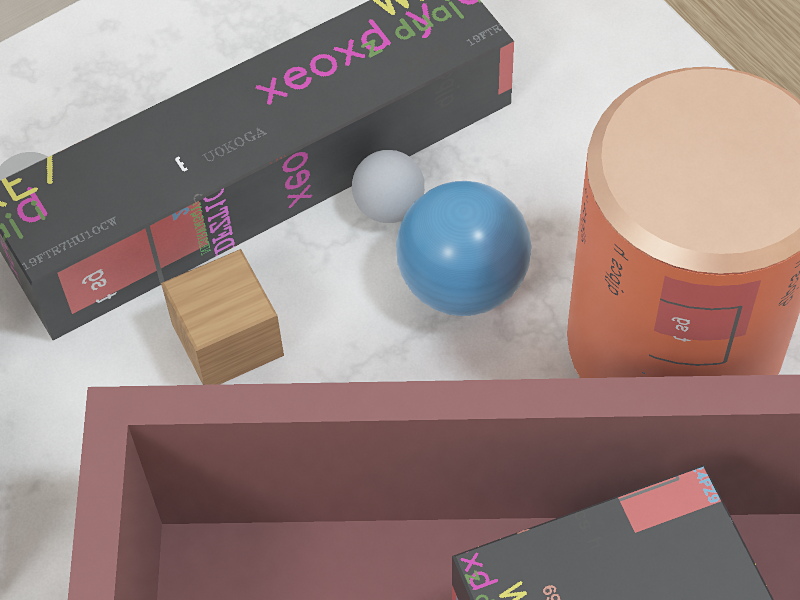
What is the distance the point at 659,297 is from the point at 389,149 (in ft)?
0.51

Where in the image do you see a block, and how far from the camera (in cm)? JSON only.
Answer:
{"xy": [223, 318], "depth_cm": 58.9}

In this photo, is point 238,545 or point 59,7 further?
point 59,7

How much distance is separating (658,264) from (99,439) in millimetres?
169

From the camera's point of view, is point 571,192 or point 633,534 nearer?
point 633,534

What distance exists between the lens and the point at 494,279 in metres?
0.59

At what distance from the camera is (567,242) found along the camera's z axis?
0.64m

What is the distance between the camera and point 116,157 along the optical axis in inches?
24.10

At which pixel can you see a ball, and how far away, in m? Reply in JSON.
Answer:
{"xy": [463, 248], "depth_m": 0.585}

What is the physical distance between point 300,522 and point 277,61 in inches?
6.54

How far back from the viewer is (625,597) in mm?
493

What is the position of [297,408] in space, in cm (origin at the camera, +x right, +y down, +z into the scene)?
(-3.0, 3.2, 52.0)

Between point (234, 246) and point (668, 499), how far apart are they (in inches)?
7.97

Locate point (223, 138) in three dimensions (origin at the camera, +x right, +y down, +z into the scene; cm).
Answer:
(-6.1, -5.6, 61.5)

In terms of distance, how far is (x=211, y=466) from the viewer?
1.782ft

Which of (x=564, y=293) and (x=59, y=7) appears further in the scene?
(x=59, y=7)

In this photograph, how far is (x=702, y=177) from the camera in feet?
1.69

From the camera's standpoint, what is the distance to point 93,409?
0.52 meters

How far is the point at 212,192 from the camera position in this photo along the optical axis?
1.983ft
